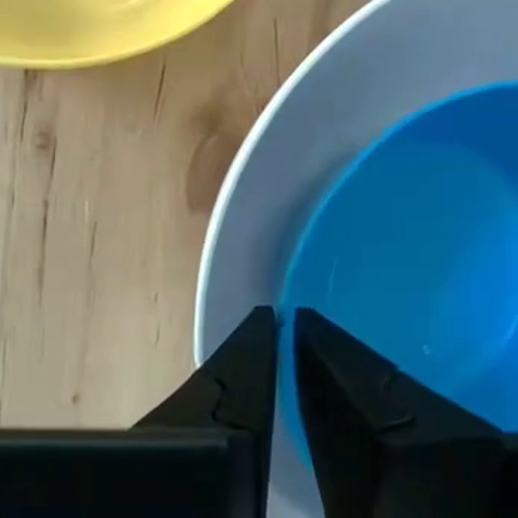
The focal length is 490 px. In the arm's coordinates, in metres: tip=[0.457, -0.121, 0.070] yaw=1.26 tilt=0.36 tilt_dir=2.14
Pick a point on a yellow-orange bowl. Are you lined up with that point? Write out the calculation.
Yellow-orange bowl: at (38, 24)
Where the gripper would land: (233, 298)
Offset right in the image ≈ -0.057 m
Offset up in the image ≈ 0.078 m
Image right, in the arm's axes = (cos(yaw), sin(yaw)) = (cos(1.26), sin(1.26)) = (0.306, 0.952)
Image up, in the arm's axes = (-sin(yaw), cos(yaw)) = (-0.952, 0.306)
Move = offset right × image right + offset up × image up = -0.057 × (0.306, 0.952) + 0.078 × (-0.952, 0.306) = (-0.092, -0.030) m
Target = tip + move = (0.457, -0.121) + (-0.092, -0.030) = (0.365, -0.151) m
Distance to move = √((-0.092)² + (-0.030)²) = 0.097 m
Lined up (within 0.02 m)? 0.097 ≥ 0.02, so no
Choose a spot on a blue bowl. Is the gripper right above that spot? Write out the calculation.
Blue bowl: at (493, 257)
Where the gripper would land: (233, 298)
Offset right in the image ≈ 0.075 m
Offset up in the image ≈ 0.016 m
Image right, in the arm's axes = (cos(yaw), sin(yaw)) = (cos(1.26), sin(1.26)) = (0.306, 0.952)
Image up, in the arm's axes = (-sin(yaw), cos(yaw)) = (-0.952, 0.306)
Move = offset right × image right + offset up × image up = 0.075 × (0.306, 0.952) + 0.016 × (-0.952, 0.306) = (0.008, 0.076) m
Target = tip + move = (0.457, -0.121) + (0.008, 0.076) = (0.465, -0.045) m
Distance to move = √(0.008² + 0.076²) = 0.076 m
Lined up (within 0.02 m)? 0.076 ≥ 0.02, so no
